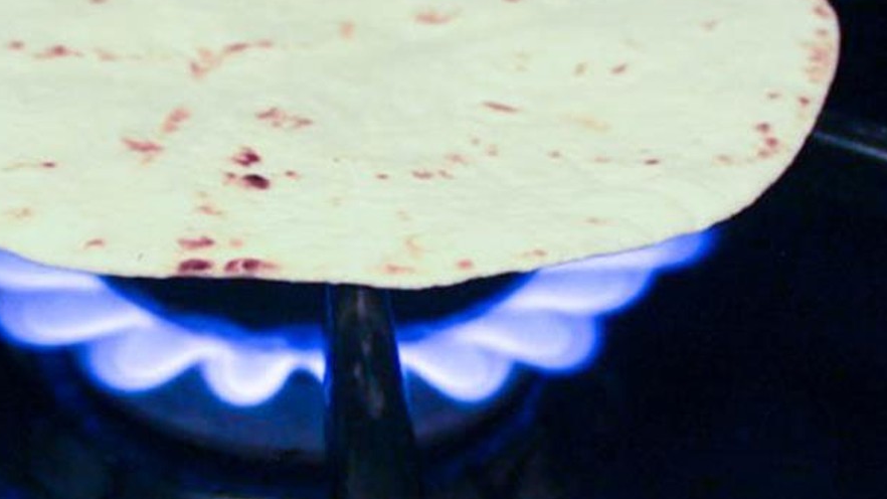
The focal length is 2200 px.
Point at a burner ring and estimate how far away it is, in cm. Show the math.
Position in the image: (285, 489)
Edge pixels: (1, 467), (590, 484)
Size in pixels = √((590 − 1)² + (484 − 467)²) = 589 px
Real size ≈ 10.8 cm
Distance = focal length × real size / size in pixels = 2200 × 10.8 / 589 = 40.3 cm
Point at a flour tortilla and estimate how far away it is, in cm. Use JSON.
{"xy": [298, 47], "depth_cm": 41.6}
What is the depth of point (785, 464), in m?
0.413
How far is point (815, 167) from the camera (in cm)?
39.9
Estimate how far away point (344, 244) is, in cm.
36.0
